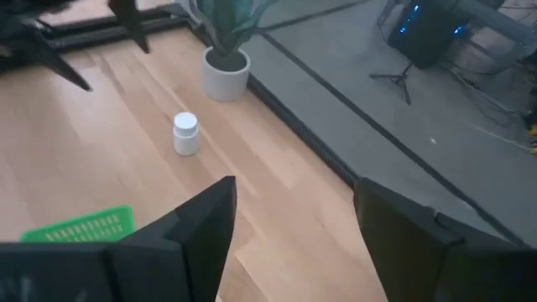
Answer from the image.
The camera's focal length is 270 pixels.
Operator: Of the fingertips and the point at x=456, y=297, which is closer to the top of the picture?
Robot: The fingertips
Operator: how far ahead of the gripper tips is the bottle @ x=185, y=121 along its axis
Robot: 32.4 centimeters
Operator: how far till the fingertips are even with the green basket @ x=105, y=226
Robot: 20.3 centimeters
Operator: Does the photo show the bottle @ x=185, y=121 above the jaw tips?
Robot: Yes
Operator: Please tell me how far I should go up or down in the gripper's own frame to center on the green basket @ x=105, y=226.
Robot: Down by 16.2 centimeters
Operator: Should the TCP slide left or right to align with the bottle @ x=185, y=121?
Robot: Left
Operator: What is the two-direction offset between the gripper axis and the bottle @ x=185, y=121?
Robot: Left by 14.1 centimeters, down by 5.1 centimeters
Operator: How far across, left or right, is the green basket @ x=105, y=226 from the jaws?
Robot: Left by 22.5 centimeters
